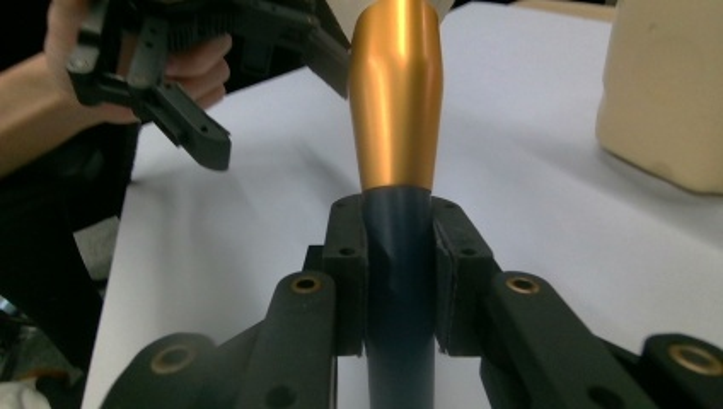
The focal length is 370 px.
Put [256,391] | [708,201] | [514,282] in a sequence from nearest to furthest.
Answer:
[256,391], [514,282], [708,201]

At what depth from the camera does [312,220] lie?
0.828 ft

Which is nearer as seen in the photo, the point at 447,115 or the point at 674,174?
the point at 674,174

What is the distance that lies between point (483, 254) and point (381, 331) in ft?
0.085

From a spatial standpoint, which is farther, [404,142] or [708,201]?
[708,201]

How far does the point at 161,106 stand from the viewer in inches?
6.46

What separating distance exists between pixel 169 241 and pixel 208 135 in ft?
0.504

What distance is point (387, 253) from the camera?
76mm

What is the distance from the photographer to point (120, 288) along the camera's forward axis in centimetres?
24.6

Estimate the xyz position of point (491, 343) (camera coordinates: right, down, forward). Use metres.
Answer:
(0.024, 0.025, 0.067)

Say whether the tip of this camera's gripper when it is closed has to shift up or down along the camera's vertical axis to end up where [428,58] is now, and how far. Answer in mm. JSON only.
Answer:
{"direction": "up", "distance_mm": 37}

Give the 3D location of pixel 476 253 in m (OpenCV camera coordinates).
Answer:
(0.022, 0.009, 0.071)

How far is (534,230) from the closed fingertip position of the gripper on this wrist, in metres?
0.121

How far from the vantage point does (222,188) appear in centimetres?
31.5

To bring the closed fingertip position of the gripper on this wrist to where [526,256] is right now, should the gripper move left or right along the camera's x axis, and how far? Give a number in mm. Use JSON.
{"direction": "right", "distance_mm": 75}

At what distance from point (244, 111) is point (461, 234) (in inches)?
16.27

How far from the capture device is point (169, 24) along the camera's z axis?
0.186 m

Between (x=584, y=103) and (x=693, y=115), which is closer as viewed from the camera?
(x=693, y=115)

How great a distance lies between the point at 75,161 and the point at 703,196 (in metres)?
0.473

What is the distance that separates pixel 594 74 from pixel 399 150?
30.7 cm

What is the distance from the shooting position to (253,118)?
1.366 ft

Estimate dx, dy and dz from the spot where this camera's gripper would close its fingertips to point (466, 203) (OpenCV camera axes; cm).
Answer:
(5.6, -0.7, 11.5)

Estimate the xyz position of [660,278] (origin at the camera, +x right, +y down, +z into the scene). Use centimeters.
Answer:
(13.2, 3.3, 16.1)

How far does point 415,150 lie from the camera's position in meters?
0.078

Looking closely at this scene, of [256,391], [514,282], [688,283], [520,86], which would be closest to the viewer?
[256,391]

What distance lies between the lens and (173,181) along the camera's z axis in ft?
1.139

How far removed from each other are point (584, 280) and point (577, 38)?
29.7 centimetres
